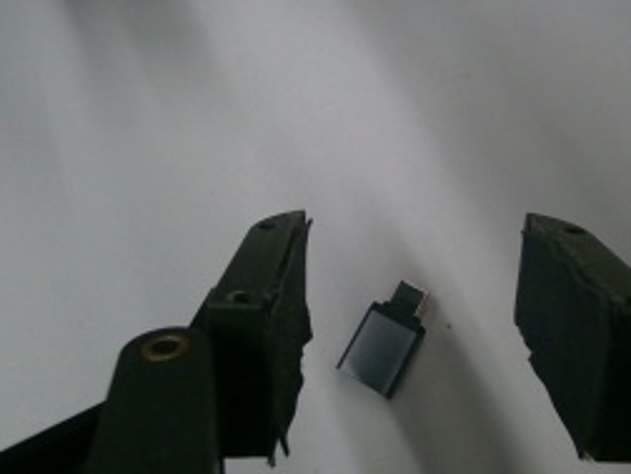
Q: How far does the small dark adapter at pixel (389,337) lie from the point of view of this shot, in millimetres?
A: About 128 mm from the camera.
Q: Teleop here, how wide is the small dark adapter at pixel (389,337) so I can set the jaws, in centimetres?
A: roughly 1.3 cm
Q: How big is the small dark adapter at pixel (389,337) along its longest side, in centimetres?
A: It comes to about 2.5 cm.
